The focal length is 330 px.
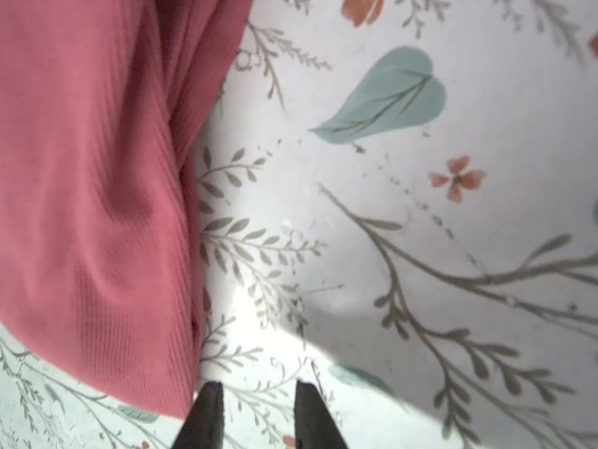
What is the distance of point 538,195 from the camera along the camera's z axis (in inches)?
3.33

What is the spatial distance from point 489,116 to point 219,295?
0.099m

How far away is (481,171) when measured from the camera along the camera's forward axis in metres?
0.087

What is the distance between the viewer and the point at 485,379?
97 millimetres

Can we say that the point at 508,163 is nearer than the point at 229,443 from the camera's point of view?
Yes

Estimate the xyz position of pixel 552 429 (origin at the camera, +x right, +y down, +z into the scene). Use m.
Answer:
(0.064, 0.049, 0.094)

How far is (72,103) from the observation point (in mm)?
96

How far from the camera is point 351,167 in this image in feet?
0.319

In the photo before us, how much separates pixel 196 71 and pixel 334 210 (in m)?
0.061

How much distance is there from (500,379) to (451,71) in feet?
0.250

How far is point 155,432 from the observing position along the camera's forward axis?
0.153 metres

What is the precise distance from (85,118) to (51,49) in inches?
0.90

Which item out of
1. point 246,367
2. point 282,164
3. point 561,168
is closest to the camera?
point 561,168

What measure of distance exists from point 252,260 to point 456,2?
0.088 m

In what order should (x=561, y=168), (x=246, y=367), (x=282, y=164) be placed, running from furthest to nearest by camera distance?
(x=246, y=367), (x=282, y=164), (x=561, y=168)

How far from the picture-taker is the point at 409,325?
101 mm

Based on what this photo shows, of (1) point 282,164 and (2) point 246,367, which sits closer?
(1) point 282,164

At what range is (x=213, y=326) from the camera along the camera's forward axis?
127mm

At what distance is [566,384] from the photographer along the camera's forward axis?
91 mm

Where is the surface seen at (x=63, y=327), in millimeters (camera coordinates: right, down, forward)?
(-99, 40, 127)

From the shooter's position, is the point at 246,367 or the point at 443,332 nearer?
the point at 443,332

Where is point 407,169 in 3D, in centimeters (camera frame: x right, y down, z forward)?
(2.8, -1.4, 9.3)
